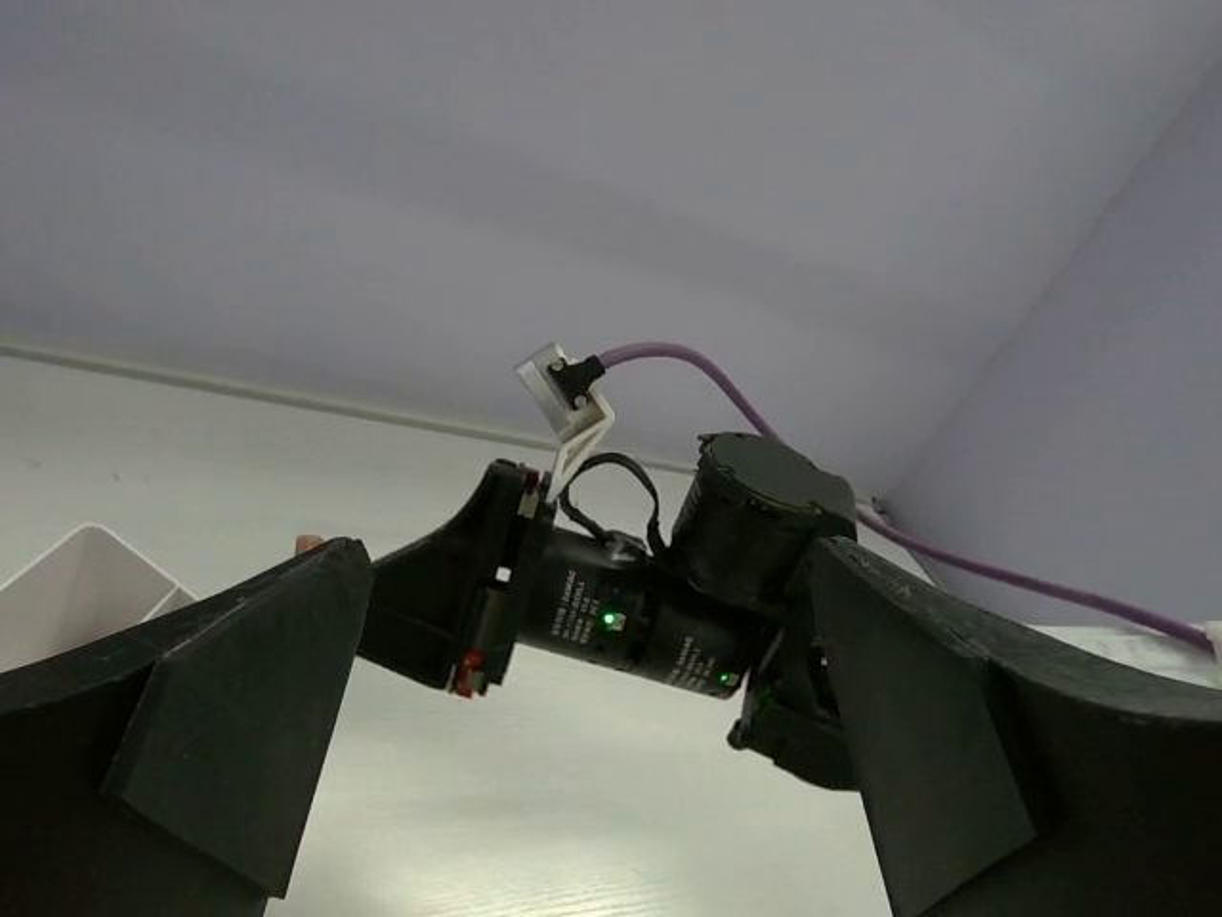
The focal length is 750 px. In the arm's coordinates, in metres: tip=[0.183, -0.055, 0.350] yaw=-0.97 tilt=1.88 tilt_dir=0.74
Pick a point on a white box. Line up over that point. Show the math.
White box: pixel (90, 587)
Going straight down, the gripper lands: below the picture
Gap right in the picture: about -0.179 m
Gap up in the picture: about 0.165 m
Picture right, in the arm's axes = (cos(yaw), sin(yaw)) = (cos(-0.97), sin(-0.97)) = (0.565, -0.825)
Picture up, in the arm's axes = (-sin(yaw), cos(yaw)) = (0.825, 0.565)
Move = gap right * picture right + gap up * picture up = -0.179 * (0.565, -0.825) + 0.165 * (0.825, 0.565) = (0.035, 0.241) m
New position = tip + move = (0.183, -0.055) + (0.035, 0.241) = (0.218, 0.186) m
Length of the move = sqrt(0.035^2 + 0.241^2) = 0.244 m
Lined up to begin with (within 0.02 m)? 0.244 >= 0.02, so no
